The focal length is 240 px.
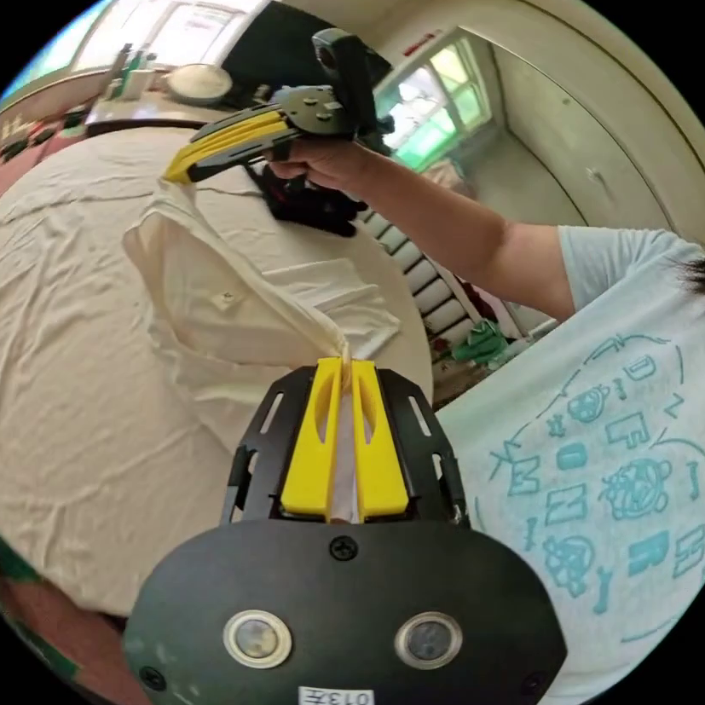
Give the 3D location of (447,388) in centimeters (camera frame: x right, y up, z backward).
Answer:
(65.2, -24.0, -157.4)

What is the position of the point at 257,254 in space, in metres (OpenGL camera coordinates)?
(-0.219, 0.228, -0.508)

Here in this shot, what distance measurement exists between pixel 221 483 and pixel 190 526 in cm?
7.0

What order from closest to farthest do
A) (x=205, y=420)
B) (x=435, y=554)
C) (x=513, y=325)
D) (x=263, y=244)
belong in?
(x=435, y=554), (x=205, y=420), (x=263, y=244), (x=513, y=325)

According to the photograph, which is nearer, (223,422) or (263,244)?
(223,422)

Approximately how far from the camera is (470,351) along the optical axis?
1.302m

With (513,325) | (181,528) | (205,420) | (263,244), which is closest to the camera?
(181,528)

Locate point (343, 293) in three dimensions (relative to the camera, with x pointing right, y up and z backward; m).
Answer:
(-0.024, 0.154, -0.621)

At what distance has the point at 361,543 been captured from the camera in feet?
0.148

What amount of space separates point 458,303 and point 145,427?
1429 mm

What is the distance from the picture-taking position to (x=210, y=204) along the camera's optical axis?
0.482 metres

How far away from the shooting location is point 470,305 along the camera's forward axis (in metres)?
1.259

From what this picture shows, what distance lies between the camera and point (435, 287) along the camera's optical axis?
134.1cm

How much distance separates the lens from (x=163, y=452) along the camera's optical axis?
22.1cm

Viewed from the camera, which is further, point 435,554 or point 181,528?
point 181,528

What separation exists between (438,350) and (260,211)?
1242mm

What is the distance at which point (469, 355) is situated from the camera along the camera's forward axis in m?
1.313

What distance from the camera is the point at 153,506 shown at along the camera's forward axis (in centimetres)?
18.4

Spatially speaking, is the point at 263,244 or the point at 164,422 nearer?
the point at 164,422

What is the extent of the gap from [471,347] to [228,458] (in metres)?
1.326

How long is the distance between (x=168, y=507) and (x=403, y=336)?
710mm

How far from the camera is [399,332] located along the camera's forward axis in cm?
73.8

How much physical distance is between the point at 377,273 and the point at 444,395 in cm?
111.9
